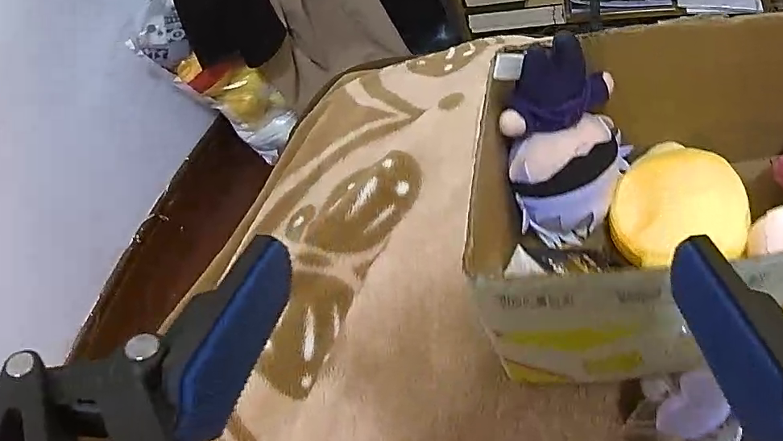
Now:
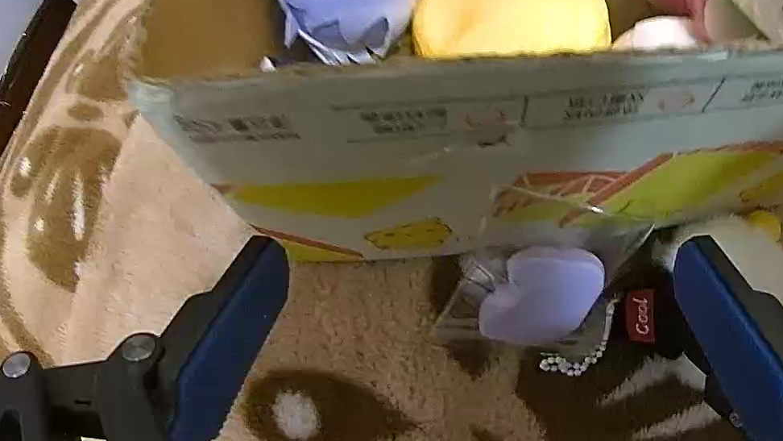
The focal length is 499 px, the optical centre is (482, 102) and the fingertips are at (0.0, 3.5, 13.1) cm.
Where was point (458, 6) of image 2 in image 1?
[644, 205]
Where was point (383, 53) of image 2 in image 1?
[584, 234]
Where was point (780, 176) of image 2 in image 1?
out of view
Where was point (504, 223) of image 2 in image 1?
[680, 353]
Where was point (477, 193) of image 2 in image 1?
[665, 334]
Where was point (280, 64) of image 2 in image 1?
[528, 250]
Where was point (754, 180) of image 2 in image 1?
out of view
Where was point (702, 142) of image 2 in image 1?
out of view
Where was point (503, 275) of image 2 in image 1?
[676, 387]
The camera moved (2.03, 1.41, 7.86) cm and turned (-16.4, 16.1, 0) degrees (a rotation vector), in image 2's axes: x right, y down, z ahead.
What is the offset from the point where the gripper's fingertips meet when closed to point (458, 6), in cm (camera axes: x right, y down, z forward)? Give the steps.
Same point in image 1: (644, 205)
Lens distortion: too large to triangulate
Depth ≈ 18.5 cm
Right of the camera = (x - centre x) × depth / focal length = (458 - 482) × 18.5 / 499 = -0.9 cm
Down from the camera = (y - centre y) × depth / focal length = (6 - 102) × 18.5 / 499 = -3.6 cm
Offset = (right, down, depth) - fingertips = (-0.9, -3.6, 18.5) - (0.0, 3.5, 13.1) = (-0.9, -7.1, 5.4) cm
Between the fingers? no
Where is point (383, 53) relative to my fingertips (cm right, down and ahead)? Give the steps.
Same point in image 1: (584, 234)
Lens distortion: too large to triangulate
Depth ≈ 18.9 cm
Right of the camera = (x - centre x) × depth / focal length = (383 - 482) × 18.9 / 499 = -3.7 cm
Down from the camera = (y - centre y) × depth / focal length = (53 - 102) × 18.9 / 499 = -1.9 cm
Offset = (right, down, depth) - fingertips = (-3.7, -1.9, 18.9) - (0.0, 3.5, 13.1) = (-3.7, -5.4, 5.8) cm
Between the fingers? no
